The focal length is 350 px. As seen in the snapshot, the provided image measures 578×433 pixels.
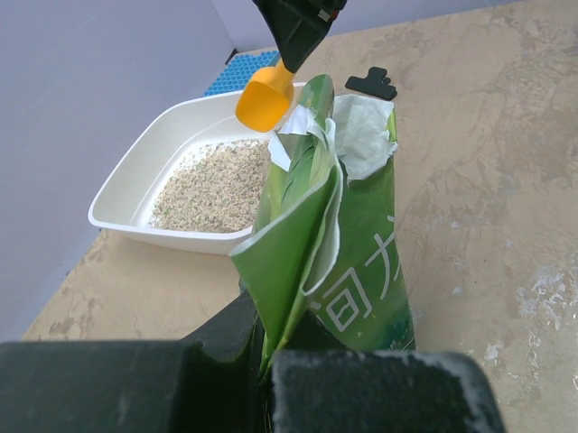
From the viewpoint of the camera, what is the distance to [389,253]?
0.188 m

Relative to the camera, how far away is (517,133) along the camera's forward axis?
1.358ft

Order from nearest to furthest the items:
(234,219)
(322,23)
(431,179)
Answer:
(322,23) → (431,179) → (234,219)

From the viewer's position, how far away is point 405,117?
50.2 cm

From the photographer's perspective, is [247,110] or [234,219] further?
[234,219]

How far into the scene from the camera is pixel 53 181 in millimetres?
596

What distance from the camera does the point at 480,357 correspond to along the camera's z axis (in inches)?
11.57

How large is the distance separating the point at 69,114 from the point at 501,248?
0.684 m

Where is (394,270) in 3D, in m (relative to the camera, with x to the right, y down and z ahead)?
(0.055, 0.028, 0.193)

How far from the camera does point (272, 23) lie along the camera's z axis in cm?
31.3

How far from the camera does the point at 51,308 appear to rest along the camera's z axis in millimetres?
556

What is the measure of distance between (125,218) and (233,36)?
58.7cm

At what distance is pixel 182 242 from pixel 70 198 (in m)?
0.319

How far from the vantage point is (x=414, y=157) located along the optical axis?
45.2 centimetres

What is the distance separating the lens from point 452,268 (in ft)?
1.142

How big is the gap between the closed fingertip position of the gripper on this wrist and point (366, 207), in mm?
59

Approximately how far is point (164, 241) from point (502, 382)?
1.317 feet

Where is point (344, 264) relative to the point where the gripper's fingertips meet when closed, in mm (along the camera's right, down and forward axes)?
(31, -3, 17)

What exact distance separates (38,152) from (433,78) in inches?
25.31

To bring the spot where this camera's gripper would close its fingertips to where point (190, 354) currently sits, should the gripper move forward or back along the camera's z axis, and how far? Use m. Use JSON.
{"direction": "back", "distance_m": 0.109}

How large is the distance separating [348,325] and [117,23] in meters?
0.741

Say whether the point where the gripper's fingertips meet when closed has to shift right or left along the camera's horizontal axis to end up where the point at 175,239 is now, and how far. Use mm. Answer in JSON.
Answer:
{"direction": "left", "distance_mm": 139}

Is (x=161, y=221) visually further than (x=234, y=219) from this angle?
Yes

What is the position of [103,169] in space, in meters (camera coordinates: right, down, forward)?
(-0.363, -0.095, 0.664)

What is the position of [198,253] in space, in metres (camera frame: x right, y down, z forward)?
(-0.137, 0.048, 0.498)

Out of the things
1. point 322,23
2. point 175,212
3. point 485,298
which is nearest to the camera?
point 322,23
